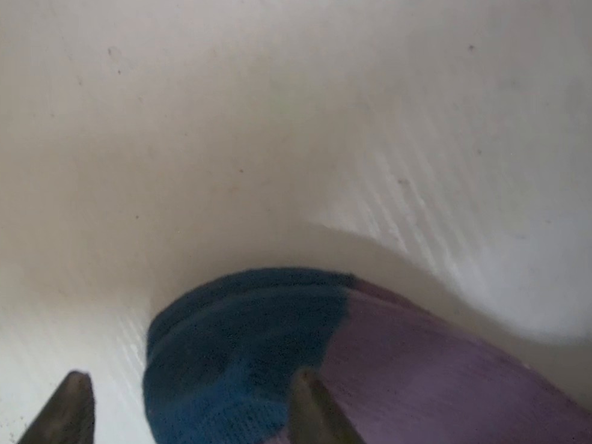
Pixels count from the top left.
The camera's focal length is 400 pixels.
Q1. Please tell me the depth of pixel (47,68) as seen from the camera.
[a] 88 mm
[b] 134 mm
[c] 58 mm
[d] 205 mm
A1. [a] 88 mm

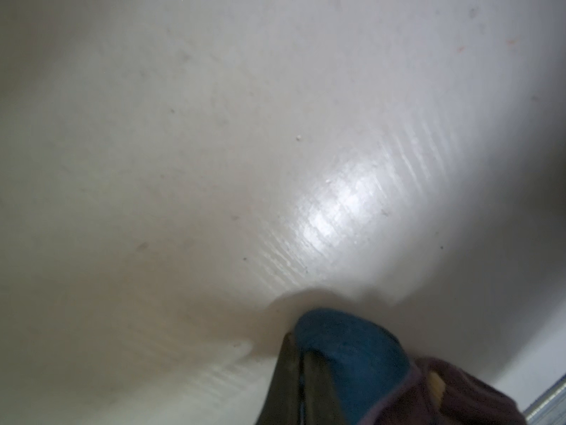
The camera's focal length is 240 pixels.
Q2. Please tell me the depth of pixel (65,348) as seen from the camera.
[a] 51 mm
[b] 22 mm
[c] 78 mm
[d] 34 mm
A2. [c] 78 mm

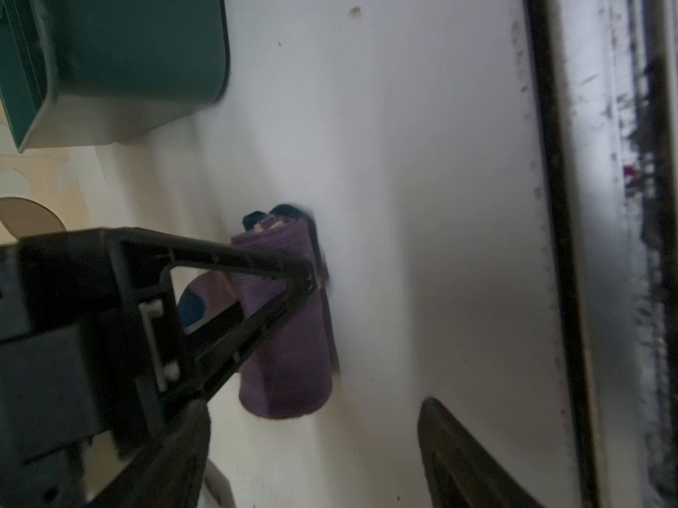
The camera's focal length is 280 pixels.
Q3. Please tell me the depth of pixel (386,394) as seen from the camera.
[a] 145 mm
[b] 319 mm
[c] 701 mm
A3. [a] 145 mm

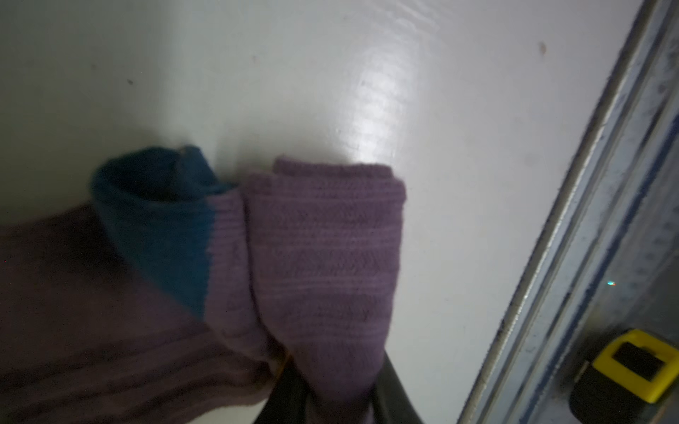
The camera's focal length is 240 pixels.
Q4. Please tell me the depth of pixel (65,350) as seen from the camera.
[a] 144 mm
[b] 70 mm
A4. [b] 70 mm

